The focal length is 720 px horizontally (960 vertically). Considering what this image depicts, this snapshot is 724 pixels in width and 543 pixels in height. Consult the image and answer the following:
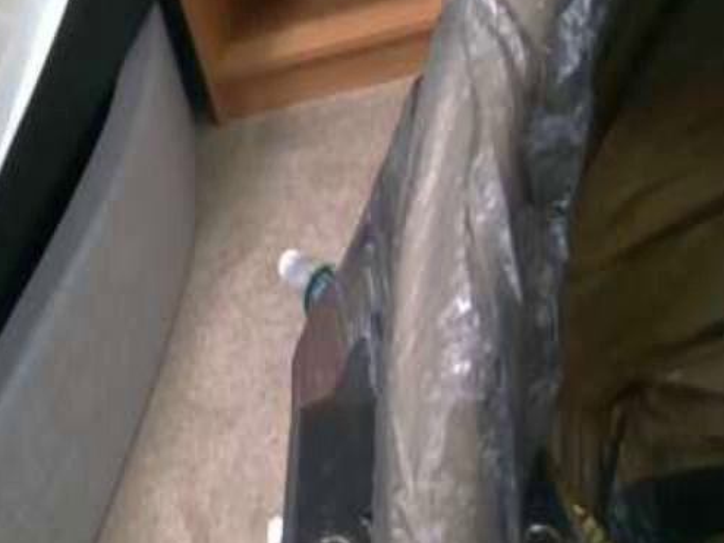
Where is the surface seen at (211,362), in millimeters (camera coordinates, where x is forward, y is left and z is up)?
(804, 171, -78)

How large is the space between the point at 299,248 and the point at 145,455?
27.6cm

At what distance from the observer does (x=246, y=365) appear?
789 mm

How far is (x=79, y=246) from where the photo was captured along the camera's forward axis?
672 mm

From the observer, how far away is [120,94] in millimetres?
798

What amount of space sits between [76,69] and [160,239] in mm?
168

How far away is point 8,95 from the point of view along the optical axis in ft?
1.855

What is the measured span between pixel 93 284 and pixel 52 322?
68 mm

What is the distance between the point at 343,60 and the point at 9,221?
1.985 feet

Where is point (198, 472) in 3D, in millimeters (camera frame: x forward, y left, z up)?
(713, 166, -153)

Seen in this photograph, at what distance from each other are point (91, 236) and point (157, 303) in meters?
0.134

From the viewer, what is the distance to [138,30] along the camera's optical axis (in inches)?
33.64

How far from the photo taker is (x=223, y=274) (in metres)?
0.894

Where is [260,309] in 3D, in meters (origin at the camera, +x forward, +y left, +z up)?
(0.839, 0.120, -0.034)

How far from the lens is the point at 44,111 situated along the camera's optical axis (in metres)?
0.662

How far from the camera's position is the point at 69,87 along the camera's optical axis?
70.5 centimetres

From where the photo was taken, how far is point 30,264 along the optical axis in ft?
2.111
